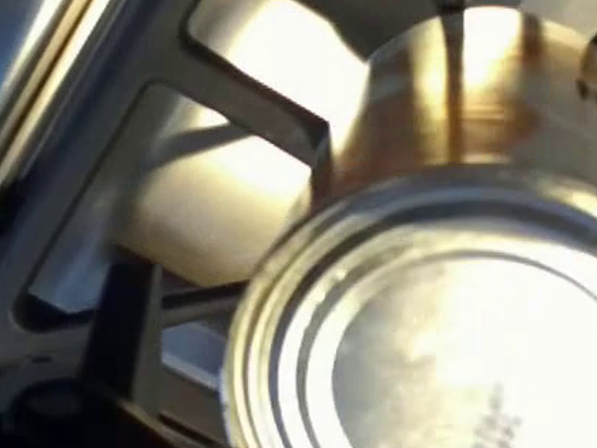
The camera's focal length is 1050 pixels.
the point at (33, 217) vs the point at (136, 157) nearer: The point at (33, 217).
the point at (315, 76) vs the point at (70, 40) nearer: The point at (70, 40).
real distance the point at (70, 40) to the point at (136, 157): 71 millimetres.
the point at (33, 217) → the point at (201, 270) length: 92 millimetres.
camera-to-point at (201, 270) distance: 351 millimetres.
